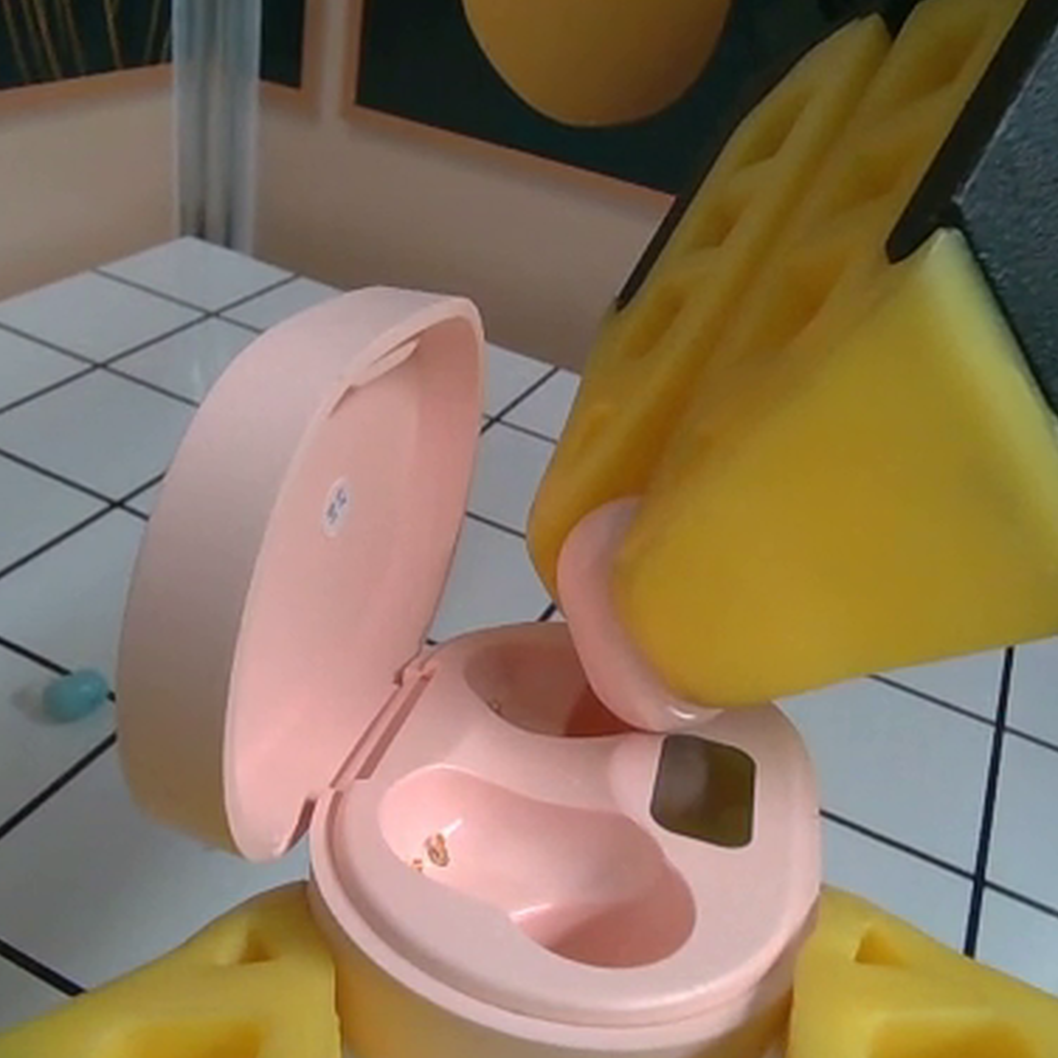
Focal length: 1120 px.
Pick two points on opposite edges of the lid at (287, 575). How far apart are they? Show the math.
Actual span ≈ 4.4 cm
Endpoints: (192, 830), (395, 290)
Span in pixels = √((395 − 192)² + (830 − 290)²) = 577 px
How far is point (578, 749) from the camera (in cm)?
9.9
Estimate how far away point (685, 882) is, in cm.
8.3
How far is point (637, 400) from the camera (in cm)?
10.4
